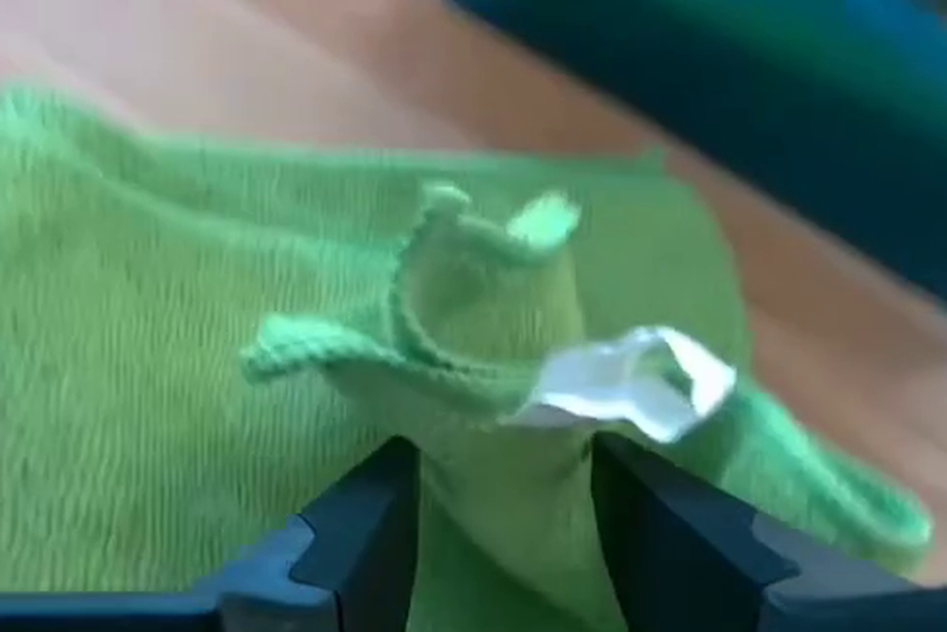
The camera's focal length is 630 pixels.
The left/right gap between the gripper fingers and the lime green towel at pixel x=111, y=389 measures 76 mm left.
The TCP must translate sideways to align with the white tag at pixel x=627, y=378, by 17 mm right.
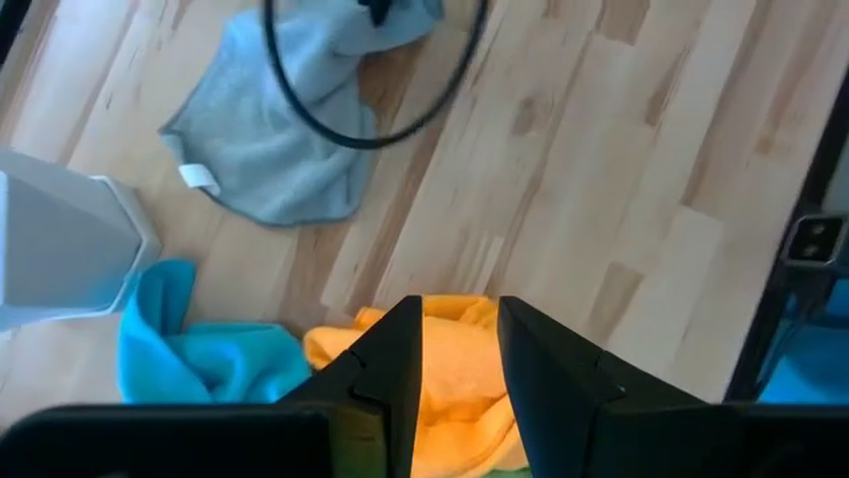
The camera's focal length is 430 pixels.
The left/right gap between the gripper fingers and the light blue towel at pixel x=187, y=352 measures 206 mm left.
